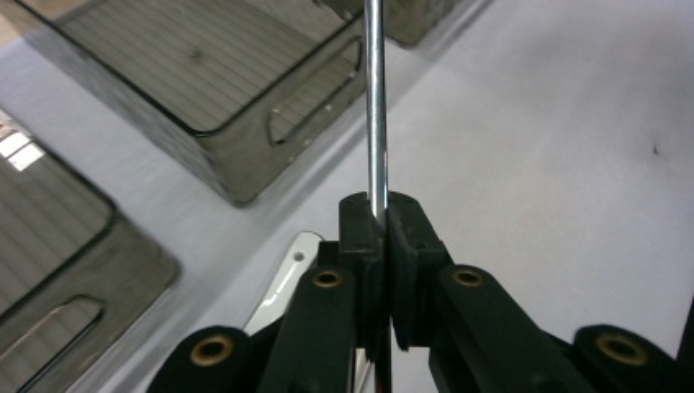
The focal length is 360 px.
Input: Is the spot at pixel (x=231, y=148) located more distant from the camera compared to the spot at pixel (x=326, y=185)?
Output: No.
Input: What's the depth to the spot at pixel (x=211, y=100), in cm? Just the number.
Output: 26.2
Input: I'm wondering how far the spot at pixel (x=211, y=100) is from the spot at pixel (x=326, y=185). I need it in cm. Just the number.
Output: 11.1
Input: Let me know the depth of the spot at pixel (x=434, y=307). I need it in cm. Just the number.
Output: 7.4
Input: Taking depth into account, what's the distance between the spot at pixel (x=231, y=148) and the spot at pixel (x=23, y=118), in cm? Just the number.
Output: 19.5
